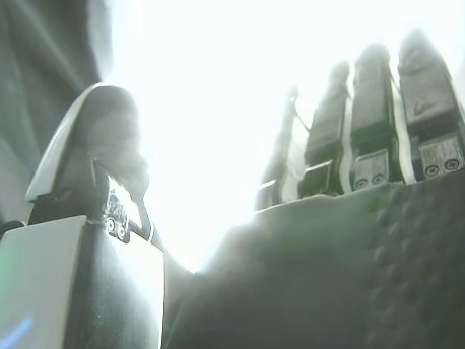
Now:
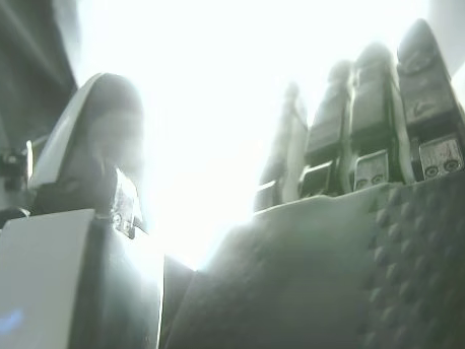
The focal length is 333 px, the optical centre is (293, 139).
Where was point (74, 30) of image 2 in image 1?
[108, 55]
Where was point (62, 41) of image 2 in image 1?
[96, 64]
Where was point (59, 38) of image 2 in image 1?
[93, 61]
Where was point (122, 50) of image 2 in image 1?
[152, 73]
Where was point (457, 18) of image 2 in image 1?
out of view
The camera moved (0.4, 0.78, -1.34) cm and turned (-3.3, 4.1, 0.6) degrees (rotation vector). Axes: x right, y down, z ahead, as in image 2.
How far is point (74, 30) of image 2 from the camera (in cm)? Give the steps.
In image 1: (108, 55)
Lens distortion: small
Without the rotation = (108, 55) rotated by (3.3, -4.1, -0.6) degrees = (71, 32)
Parallax in x = 71 − 74 = -3 px, too small to triangulate
Depth ≈ 52.4 cm
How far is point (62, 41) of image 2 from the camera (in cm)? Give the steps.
In image 1: (96, 64)
Lens distortion: small
Without the rotation = (96, 64) rotated by (3.3, -4.1, -0.6) degrees = (58, 42)
Parallax in x = 58 − 62 = -4 px, too small to triangulate
Depth ≈ 54.2 cm
